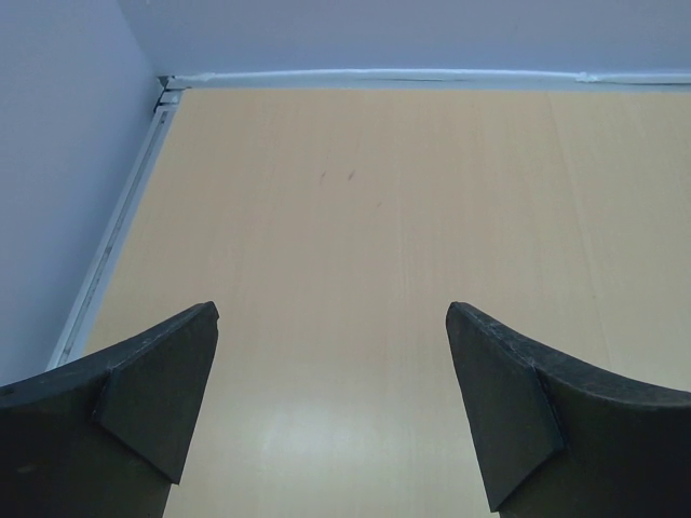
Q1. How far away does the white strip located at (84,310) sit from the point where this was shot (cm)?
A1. 45.7 centimetres

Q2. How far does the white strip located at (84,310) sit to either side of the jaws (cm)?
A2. 28.2 centimetres to the left

